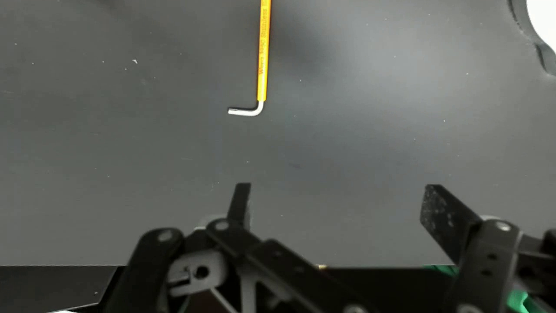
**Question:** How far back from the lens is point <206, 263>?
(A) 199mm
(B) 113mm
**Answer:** B

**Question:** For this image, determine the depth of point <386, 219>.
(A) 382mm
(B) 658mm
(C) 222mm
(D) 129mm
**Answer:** A

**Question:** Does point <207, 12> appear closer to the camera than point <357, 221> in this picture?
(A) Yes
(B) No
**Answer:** A

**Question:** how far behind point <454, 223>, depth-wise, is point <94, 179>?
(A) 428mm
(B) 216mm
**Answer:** B

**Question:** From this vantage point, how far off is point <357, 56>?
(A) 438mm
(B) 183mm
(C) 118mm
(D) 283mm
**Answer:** D

